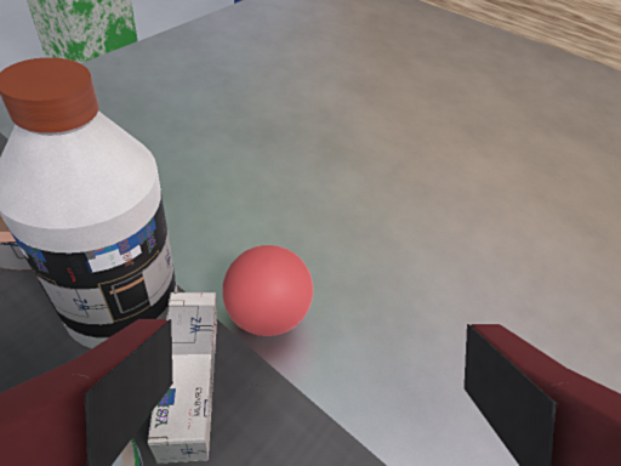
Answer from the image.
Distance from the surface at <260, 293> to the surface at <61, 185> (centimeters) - 10 cm
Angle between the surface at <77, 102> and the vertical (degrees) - 0°
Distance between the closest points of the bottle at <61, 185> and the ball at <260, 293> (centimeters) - 3 cm
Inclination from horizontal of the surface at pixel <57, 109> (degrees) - 90°
